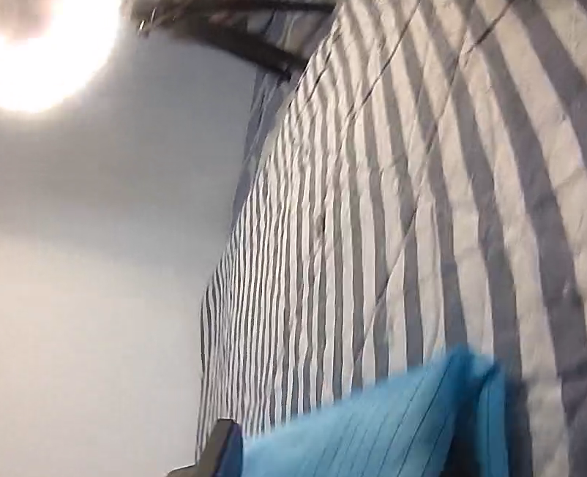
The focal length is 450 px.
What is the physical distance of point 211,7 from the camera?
42.4 centimetres

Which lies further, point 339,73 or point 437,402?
point 339,73

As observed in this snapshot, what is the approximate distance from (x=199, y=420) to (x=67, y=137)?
57.1 centimetres

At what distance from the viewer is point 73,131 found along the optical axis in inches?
30.70

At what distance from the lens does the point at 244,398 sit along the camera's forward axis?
0.381 m

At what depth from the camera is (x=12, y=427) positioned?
546 millimetres

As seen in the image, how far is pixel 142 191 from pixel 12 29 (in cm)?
39.6

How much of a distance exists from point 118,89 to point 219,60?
0.792 ft

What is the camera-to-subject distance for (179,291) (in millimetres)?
723

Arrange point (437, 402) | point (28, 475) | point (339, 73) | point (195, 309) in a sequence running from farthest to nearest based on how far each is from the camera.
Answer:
point (195, 309) → point (28, 475) → point (339, 73) → point (437, 402)

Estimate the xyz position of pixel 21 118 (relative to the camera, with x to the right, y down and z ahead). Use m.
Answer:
(-0.532, -0.257, 0.757)

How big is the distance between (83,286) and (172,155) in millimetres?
295

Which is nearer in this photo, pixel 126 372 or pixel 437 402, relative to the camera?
pixel 437 402

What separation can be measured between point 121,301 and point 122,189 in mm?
207

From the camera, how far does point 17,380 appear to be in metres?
0.579

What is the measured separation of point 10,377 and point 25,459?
130mm

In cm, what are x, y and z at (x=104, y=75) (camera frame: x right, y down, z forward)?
(-39.3, -35.4, 85.1)

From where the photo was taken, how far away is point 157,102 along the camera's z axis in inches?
33.98

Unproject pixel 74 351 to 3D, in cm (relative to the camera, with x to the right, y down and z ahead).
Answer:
(-34.3, 16.5, 62.8)

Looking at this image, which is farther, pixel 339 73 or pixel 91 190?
pixel 91 190

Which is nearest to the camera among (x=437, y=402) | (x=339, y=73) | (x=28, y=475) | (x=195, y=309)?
(x=437, y=402)

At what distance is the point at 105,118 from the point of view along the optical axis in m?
0.811

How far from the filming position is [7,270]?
0.643m
